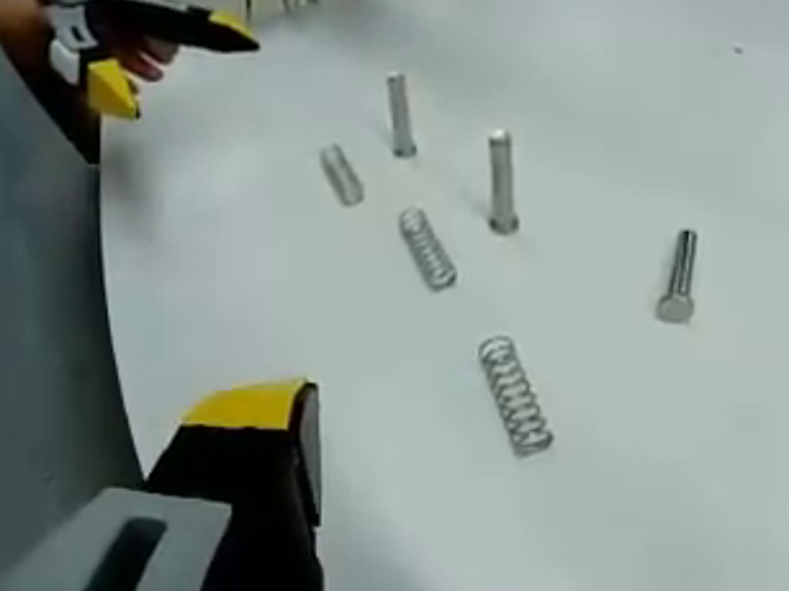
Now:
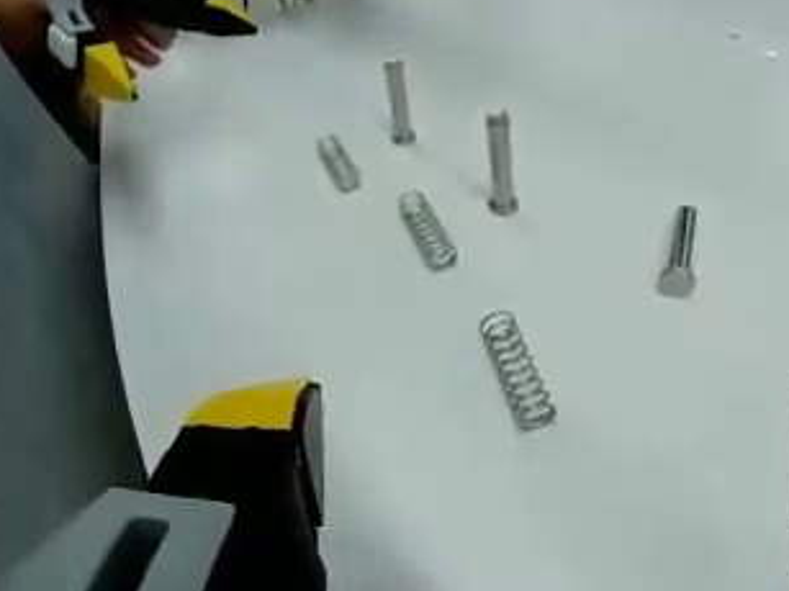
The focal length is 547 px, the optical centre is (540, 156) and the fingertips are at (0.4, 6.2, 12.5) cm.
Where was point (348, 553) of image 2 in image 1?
[345, 558]
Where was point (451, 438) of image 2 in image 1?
[448, 459]
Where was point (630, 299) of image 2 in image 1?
[629, 324]
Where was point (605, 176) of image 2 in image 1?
[606, 193]
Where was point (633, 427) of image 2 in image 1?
[630, 452]
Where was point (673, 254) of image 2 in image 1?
[673, 280]
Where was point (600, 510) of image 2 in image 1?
[596, 532]
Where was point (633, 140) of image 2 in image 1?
[635, 156]
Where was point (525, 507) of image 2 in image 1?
[522, 529]
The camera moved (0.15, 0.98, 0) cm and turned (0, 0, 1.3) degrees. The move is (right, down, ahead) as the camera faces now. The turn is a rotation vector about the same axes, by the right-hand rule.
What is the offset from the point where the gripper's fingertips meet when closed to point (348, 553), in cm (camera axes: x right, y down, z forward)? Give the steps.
Same point in image 1: (345, 558)
Lens distortion: too large to triangulate
Estimated depth ≈ 13.8 cm
Right of the camera ≈ -6.4 cm
Down from the camera ≈ 13.2 cm
Offset = (right, down, depth) - fingertips = (-6.4, 13.2, 13.8) - (0.4, 6.2, 12.5) = (-6.8, 7.0, 1.3) cm
If I closed now, would that point be between the fingertips? no
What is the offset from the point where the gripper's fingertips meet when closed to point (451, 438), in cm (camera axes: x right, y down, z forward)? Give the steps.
Same point in image 1: (448, 459)
Lens distortion: too large to triangulate
Estimated depth ≈ 18.2 cm
Right of the camera ≈ -3.3 cm
Down from the camera ≈ 10.5 cm
Offset = (right, down, depth) - fingertips = (-3.3, 10.5, 18.2) - (0.4, 6.2, 12.5) = (-3.7, 4.3, 5.7) cm
If I closed now, would that point be between the fingertips? no
